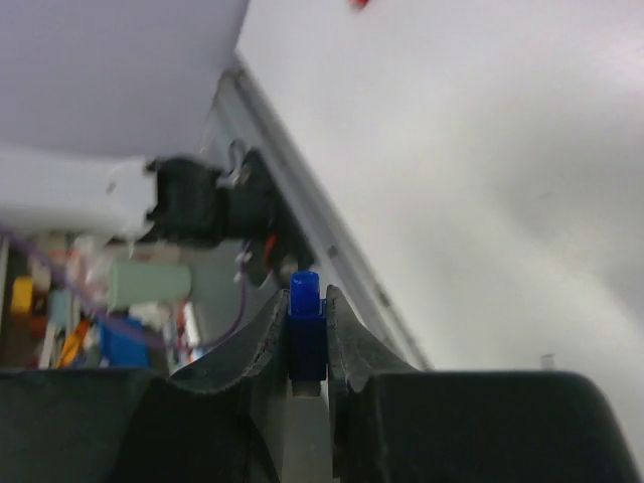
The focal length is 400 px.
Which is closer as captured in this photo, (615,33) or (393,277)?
(615,33)

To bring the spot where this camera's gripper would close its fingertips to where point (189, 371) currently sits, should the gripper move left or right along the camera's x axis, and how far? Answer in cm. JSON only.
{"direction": "left", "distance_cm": 1.9}

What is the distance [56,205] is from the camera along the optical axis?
32.6 centimetres

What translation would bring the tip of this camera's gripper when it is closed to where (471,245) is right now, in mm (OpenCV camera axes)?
(98, -19, 100)

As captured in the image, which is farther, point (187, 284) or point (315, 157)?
point (187, 284)

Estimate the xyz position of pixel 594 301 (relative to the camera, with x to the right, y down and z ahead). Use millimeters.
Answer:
(131, 28, 191)

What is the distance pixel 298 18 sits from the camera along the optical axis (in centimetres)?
44.1

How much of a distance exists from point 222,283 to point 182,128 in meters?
0.28

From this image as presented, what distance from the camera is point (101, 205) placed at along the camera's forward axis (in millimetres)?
345

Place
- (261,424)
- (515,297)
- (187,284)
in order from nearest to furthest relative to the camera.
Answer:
(261,424)
(515,297)
(187,284)

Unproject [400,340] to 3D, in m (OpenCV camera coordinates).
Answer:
(0.058, 0.072, 0.297)

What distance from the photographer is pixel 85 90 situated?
57.2cm

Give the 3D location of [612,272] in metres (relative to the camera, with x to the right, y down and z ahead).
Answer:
(0.136, 0.013, 0.185)

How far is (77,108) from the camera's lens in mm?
587

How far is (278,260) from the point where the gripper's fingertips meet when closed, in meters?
0.31

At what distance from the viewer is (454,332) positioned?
25.8 centimetres

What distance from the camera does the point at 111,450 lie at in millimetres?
30

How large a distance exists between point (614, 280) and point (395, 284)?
14.5cm

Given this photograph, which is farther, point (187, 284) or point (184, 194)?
point (187, 284)

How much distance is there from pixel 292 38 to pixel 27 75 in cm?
37.4

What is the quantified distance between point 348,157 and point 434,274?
0.461 feet

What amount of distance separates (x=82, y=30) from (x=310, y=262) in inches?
17.46

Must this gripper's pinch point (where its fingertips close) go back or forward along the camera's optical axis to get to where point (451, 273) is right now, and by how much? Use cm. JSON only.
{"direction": "forward", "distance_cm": 11.2}

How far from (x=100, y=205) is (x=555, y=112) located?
13.71 inches

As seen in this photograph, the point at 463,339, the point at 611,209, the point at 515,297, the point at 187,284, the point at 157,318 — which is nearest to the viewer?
the point at 611,209

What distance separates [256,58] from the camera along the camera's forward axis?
53.3cm

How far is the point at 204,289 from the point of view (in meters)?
0.68
